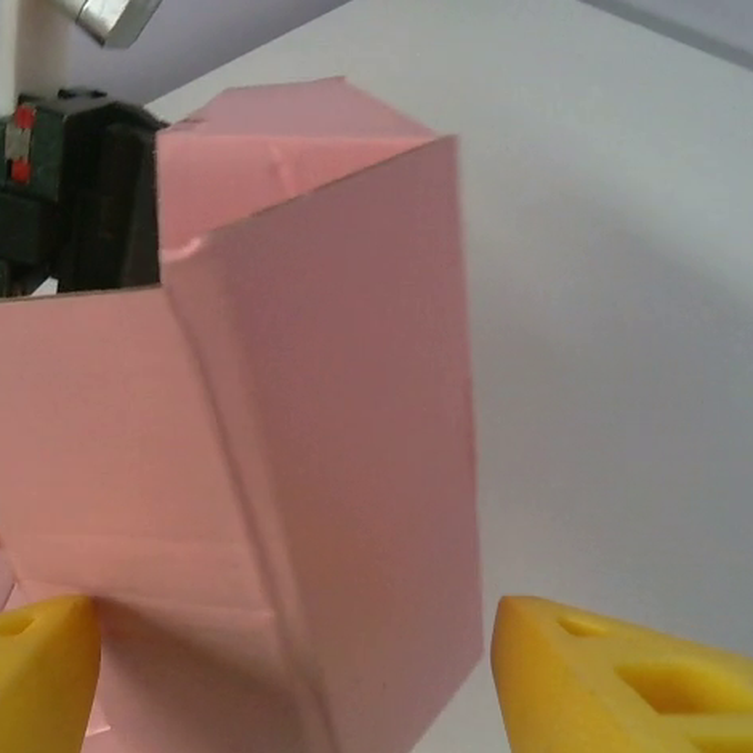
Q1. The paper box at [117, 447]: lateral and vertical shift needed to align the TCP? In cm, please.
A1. left by 2.3; up by 3.2

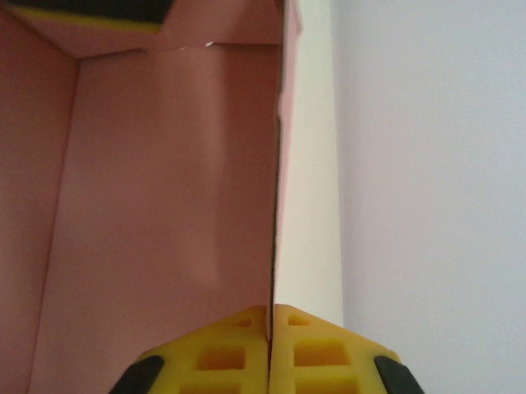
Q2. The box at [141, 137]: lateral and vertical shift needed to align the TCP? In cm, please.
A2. left by 5.4; up by 3.5

